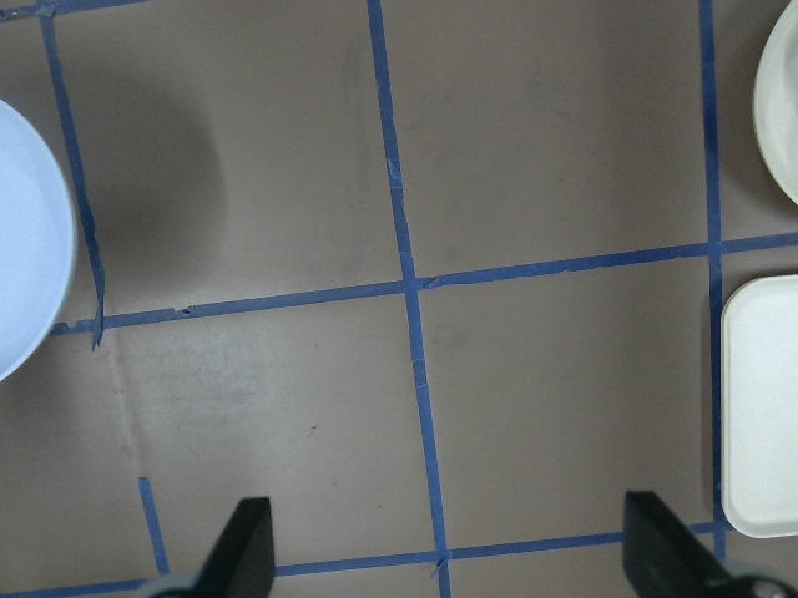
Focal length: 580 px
Q: Tell me the along-axis distance from the gripper's tips to the plate @ x=38, y=217. Use millimetres. Just the number.
A: 288
Q: How far should the fingers shift up or down, in the wrist frame, to be in line with the plate @ x=38, y=217? Use millimetres.
A: 94 up
Q: If the gripper were to line up with the plate @ x=38, y=217, would it shift left or right?
A: left
